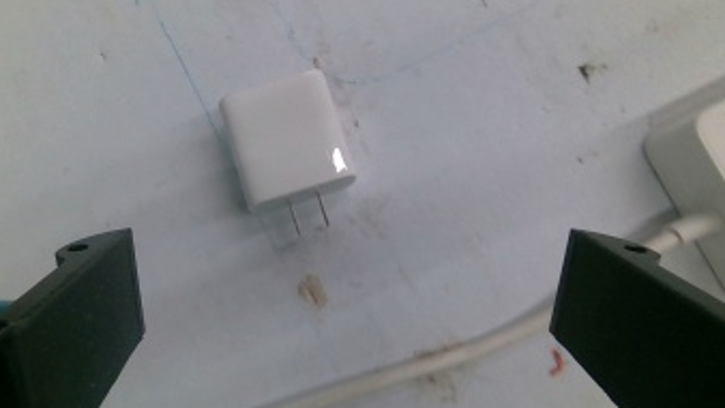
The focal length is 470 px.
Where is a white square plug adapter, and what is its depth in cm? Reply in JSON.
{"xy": [290, 151], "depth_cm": 19.2}
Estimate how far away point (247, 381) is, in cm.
20.8
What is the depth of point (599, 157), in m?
0.214
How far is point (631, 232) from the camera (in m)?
0.210
